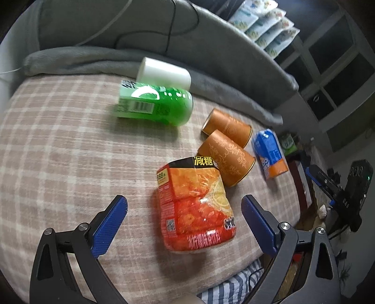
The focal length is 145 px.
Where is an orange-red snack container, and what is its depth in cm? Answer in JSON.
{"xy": [194, 208], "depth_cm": 12.7}
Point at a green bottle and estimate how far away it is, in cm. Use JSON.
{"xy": [154, 103], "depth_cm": 19.7}
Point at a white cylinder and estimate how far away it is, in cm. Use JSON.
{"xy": [163, 72], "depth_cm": 22.0}
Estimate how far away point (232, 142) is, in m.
0.230
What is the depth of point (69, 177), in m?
0.142
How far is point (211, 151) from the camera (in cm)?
22.6
